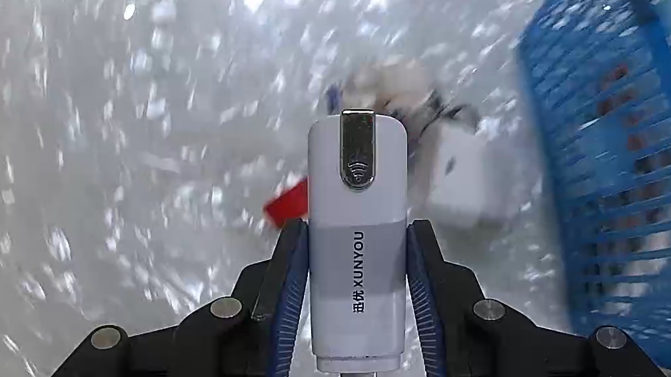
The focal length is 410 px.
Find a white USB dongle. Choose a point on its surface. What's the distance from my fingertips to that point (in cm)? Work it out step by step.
Where the fingertips would meet: at (362, 234), depth: about 13.1 cm
White USB dongle: at (357, 218), depth: about 11.4 cm
Ahead = object depth - fingertip depth = 11.4 - 13.1 = -1.7 cm
Right of the fingertips: about -0.1 cm
Down from the fingertips: about -0.9 cm
Distance = sqrt(ahead^2 + right^2 + down^2) = sqrt((-1.7)^2 + (-0.1)^2 + (-0.9)^2) = 1.9 cm
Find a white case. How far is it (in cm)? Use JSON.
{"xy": [462, 182], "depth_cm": 22.3}
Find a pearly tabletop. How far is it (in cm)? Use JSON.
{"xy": [104, 84], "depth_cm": 23.1}
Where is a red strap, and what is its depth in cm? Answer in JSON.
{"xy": [286, 203], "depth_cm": 21.7}
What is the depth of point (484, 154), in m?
0.231
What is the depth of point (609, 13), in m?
0.185
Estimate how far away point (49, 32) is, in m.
0.232
